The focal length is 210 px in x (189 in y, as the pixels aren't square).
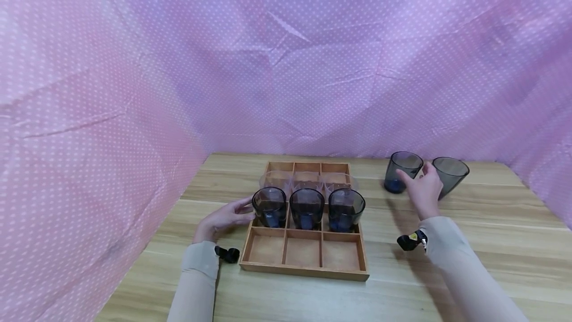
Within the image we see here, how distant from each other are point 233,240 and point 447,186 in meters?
0.54

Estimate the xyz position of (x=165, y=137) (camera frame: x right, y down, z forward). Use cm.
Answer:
(-33.7, -7.3, 56.4)

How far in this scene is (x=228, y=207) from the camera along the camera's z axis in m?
0.51

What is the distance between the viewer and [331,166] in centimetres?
65.1

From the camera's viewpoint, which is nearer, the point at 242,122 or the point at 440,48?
the point at 440,48

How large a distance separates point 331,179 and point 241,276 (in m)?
0.34

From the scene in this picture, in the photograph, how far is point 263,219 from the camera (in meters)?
0.49

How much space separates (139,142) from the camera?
0.47 meters

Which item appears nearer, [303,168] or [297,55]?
[297,55]

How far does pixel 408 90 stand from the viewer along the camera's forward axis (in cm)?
49.2

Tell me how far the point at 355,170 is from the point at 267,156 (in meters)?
0.31

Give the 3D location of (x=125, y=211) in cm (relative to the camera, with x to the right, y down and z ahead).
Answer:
(-33.9, 11.6, 43.1)

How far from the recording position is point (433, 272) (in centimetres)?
42.7

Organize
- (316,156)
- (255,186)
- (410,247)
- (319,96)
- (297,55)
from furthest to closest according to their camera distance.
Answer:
(316,156) > (255,186) > (319,96) > (297,55) > (410,247)

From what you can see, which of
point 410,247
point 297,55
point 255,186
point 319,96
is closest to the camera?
point 410,247

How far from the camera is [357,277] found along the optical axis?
40.0cm

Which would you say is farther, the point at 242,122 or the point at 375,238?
the point at 242,122

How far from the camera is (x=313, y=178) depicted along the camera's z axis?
0.60 metres

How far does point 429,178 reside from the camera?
17.24 inches

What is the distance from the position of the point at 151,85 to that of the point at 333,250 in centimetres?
65.0

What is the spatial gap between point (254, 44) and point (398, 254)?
62.2 centimetres

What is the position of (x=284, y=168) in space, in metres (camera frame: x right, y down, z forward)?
(-0.014, 0.025, 0.669)

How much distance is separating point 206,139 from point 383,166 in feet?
2.03
